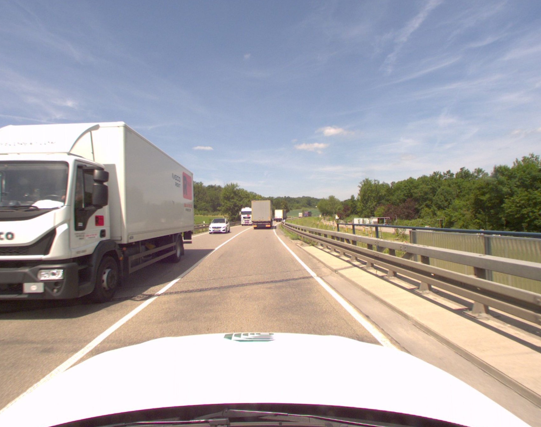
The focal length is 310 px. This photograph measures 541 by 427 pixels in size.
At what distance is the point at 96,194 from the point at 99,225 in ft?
1.94

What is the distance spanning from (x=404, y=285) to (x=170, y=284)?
201 inches

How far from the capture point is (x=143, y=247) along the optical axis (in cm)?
751

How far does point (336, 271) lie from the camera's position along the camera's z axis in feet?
28.1

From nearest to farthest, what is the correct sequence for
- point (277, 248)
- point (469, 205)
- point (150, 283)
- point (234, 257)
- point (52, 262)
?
1. point (52, 262)
2. point (150, 283)
3. point (234, 257)
4. point (277, 248)
5. point (469, 205)

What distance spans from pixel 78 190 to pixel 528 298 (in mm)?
7839

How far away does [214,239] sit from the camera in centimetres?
2288

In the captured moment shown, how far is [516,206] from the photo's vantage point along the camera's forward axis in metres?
57.5

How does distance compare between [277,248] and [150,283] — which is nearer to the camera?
[150,283]

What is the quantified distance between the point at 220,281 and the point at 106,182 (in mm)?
3476

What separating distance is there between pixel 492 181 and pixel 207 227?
5614 cm

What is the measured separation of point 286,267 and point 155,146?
17.3ft

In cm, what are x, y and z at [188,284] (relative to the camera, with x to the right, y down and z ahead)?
(-200, 168, 715)

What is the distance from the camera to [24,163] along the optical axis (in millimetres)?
5675

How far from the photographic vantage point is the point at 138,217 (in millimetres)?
7043

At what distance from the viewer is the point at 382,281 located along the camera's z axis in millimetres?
6801

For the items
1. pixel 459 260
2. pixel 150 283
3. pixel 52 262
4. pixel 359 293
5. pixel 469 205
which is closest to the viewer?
pixel 459 260

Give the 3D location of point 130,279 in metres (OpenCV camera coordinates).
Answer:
(-3.20, 1.47, 6.66)

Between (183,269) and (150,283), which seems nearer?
(150,283)

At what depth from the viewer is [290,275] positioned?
8304mm

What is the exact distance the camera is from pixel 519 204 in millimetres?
56386

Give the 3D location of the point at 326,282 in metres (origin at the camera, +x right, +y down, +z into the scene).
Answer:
(1.25, 1.61, 7.35)

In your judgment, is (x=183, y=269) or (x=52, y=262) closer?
(x=52, y=262)
